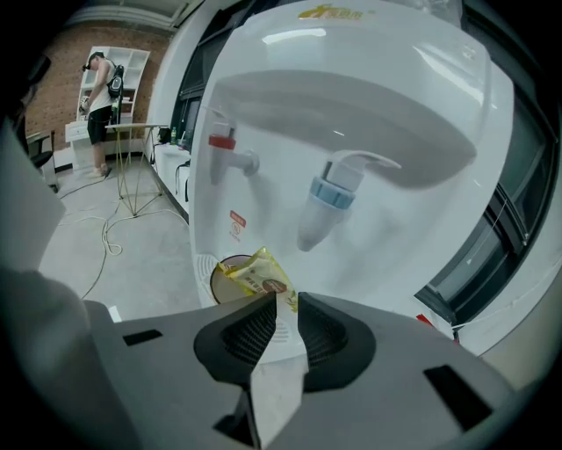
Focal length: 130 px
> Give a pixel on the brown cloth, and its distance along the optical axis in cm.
not in the image
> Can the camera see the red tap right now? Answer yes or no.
yes
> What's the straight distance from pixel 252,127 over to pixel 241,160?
4.3 centimeters
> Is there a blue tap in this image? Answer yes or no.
yes
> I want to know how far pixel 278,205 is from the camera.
14.8 centimeters
